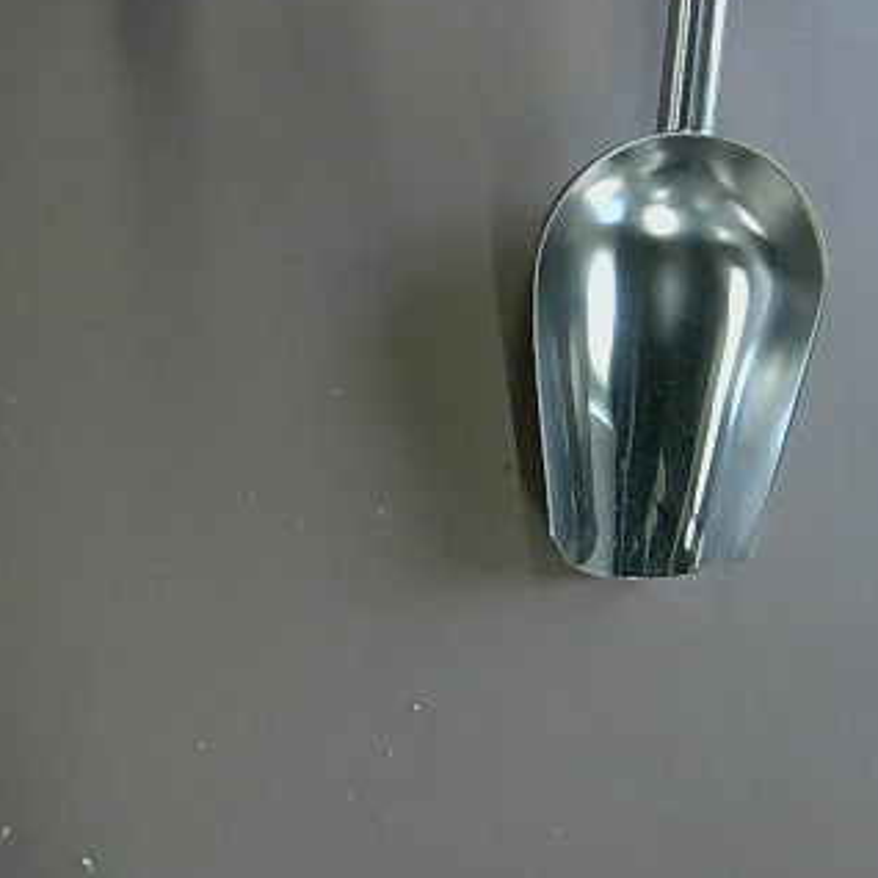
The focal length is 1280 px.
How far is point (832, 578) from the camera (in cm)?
44.2
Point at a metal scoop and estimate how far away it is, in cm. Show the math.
Pixel: (680, 255)
Opposite edges: (550, 212), (810, 212)
Size in pixels = 810 − 550 = 260 px
Real size ≈ 8.4 cm
Depth = focal length × real size ÷ size in pixels = 1280 × 8.4 ÷ 260 = 41.4 cm
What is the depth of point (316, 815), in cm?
40.7
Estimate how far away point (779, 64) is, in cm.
46.8
